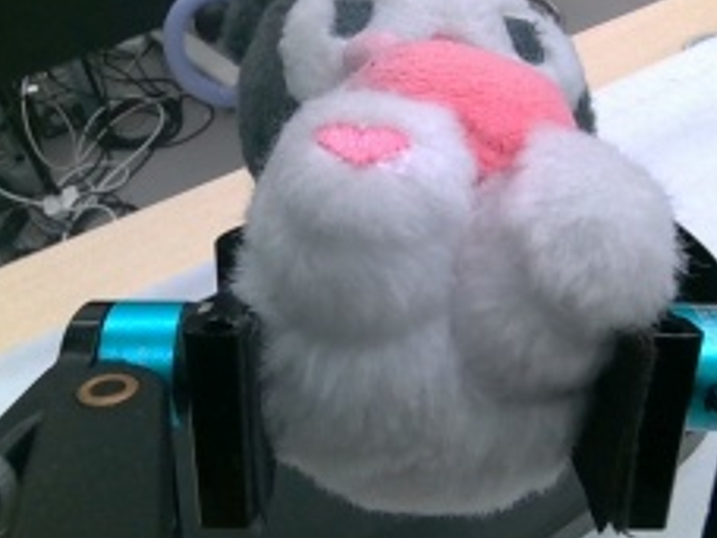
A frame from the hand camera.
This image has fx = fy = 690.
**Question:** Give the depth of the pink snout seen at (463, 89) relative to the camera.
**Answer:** About 8.4 cm.

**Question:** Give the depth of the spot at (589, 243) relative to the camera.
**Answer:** About 7.4 cm.

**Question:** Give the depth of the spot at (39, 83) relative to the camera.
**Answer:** About 143.7 cm.

